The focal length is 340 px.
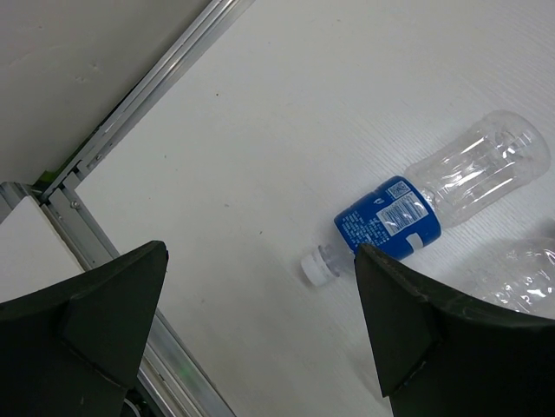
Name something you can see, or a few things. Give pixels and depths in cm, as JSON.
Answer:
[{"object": "blue-labelled bottle", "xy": [390, 217], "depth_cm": 26.7}, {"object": "metal rail", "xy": [131, 113], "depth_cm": 44.2}]

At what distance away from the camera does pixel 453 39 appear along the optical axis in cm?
32.6

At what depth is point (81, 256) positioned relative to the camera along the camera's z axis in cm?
42.1

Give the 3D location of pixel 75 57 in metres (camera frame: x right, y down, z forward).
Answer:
(-0.226, -0.178, 0.389)

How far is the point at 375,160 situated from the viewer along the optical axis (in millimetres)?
336

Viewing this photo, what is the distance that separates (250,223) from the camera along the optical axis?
36.3 centimetres

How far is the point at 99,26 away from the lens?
0.381 meters

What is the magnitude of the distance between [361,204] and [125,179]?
282 millimetres

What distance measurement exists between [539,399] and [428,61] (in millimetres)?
350

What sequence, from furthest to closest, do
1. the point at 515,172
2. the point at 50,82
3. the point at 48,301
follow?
the point at 50,82, the point at 515,172, the point at 48,301

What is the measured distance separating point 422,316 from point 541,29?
14.24 inches

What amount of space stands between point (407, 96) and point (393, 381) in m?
0.300

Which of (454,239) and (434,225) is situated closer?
(434,225)

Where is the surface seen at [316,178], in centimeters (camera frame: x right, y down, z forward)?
(4.6, -3.4, 35.0)

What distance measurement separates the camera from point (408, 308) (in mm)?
90

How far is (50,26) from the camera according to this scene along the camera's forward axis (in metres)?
0.347

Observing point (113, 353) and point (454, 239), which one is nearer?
point (113, 353)

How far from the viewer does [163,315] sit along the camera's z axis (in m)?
0.379
